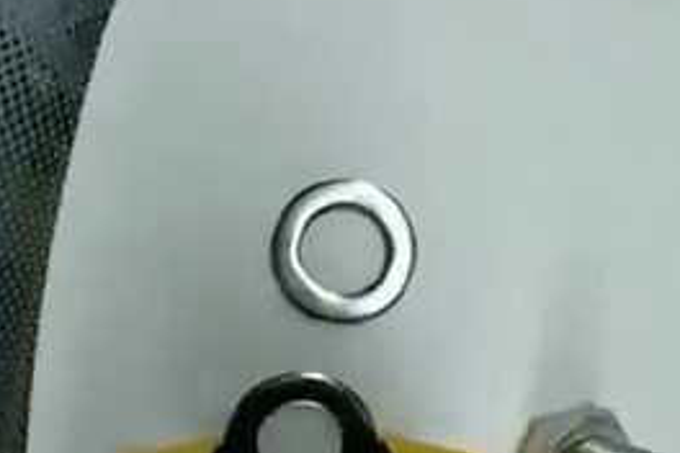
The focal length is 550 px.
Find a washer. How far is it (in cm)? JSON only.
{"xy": [338, 194], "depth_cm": 14.4}
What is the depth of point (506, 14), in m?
0.152
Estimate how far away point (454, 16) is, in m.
0.153
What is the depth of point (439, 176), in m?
0.143
